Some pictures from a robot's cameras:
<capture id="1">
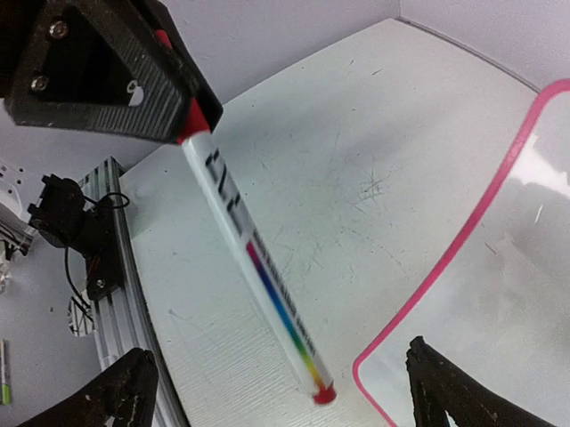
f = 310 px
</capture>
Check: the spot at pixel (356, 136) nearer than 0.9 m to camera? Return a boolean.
true

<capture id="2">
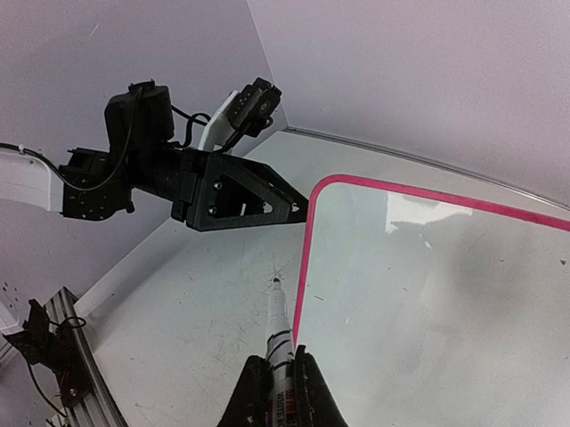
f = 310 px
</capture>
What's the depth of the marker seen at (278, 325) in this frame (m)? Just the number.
0.107

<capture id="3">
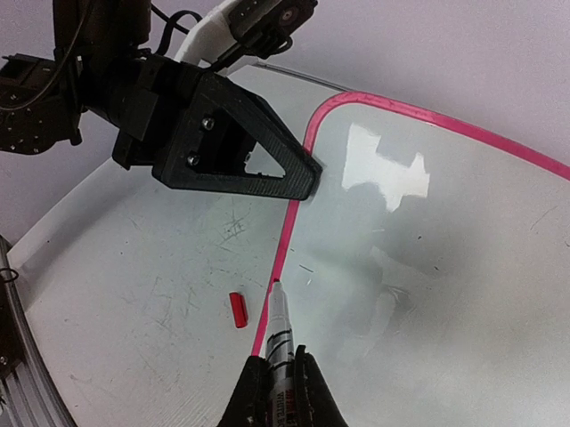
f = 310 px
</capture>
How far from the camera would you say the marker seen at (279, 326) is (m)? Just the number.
0.107

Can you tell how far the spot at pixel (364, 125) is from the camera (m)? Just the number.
0.141

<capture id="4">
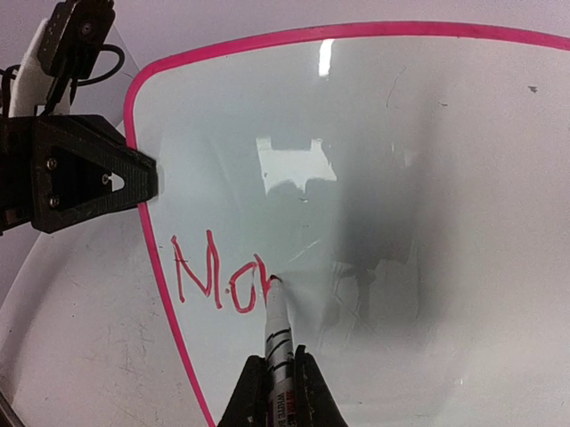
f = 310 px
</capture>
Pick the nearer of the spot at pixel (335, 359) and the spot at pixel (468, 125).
spot at pixel (468, 125)

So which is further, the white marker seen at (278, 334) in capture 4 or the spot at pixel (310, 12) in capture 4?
spot at pixel (310, 12) in capture 4

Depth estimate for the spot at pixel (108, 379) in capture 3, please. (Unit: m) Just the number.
0.295

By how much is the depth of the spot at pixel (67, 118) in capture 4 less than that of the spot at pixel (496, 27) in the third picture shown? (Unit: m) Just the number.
0.181

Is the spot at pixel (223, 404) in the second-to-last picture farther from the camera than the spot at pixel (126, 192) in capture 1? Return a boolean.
false

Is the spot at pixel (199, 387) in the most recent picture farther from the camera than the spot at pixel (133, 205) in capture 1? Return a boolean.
false

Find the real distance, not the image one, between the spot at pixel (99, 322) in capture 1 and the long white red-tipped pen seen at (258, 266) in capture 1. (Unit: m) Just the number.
0.421

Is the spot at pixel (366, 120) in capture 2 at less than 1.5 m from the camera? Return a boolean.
true

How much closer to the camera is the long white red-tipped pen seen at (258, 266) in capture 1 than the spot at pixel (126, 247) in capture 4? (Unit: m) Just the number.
0.319

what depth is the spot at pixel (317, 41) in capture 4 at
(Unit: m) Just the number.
0.105

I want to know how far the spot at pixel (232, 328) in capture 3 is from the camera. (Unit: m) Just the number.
0.325

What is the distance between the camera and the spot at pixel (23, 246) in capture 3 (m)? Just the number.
0.446

